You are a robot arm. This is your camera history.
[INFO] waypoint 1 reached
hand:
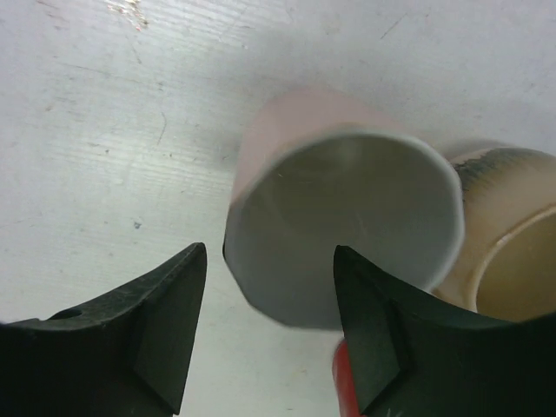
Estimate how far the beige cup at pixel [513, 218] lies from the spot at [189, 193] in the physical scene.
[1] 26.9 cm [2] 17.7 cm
[2] 17.7 cm
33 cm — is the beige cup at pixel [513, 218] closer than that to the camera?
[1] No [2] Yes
[2] Yes
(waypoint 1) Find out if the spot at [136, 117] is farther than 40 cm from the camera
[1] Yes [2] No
[2] No
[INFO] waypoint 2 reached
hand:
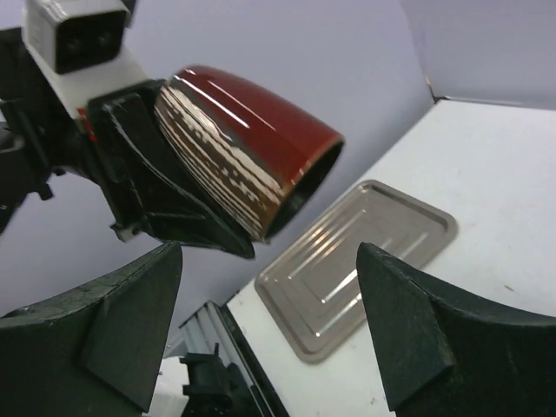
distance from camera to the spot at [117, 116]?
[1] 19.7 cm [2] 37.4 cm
[1] 19.7 cm
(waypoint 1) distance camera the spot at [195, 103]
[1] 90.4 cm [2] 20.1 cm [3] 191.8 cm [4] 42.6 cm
[2] 20.1 cm
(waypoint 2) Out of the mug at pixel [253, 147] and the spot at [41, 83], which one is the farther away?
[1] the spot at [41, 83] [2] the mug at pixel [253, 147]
[1] the spot at [41, 83]
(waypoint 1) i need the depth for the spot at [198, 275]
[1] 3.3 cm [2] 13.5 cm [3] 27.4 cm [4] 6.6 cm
[2] 13.5 cm
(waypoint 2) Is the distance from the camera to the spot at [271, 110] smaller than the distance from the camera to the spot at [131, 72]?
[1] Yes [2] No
[1] Yes
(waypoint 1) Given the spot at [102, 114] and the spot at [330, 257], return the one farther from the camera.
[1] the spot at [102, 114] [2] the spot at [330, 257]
[1] the spot at [102, 114]
